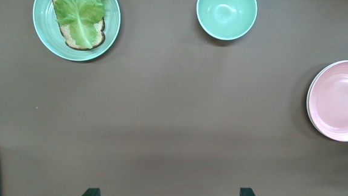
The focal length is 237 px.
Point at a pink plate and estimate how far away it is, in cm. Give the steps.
Position in the image: (345, 101)
Endpoints: (342, 61), (342, 141)
Apparent size = 141 - 61 = 80 px
Real size ~ 19.7 cm
Distance = focal length * real size / apparent size = 237 * 19.7 / 80 = 58.4 cm
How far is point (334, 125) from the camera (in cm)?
59.1
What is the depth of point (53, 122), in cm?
58.6
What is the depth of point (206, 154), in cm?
60.1
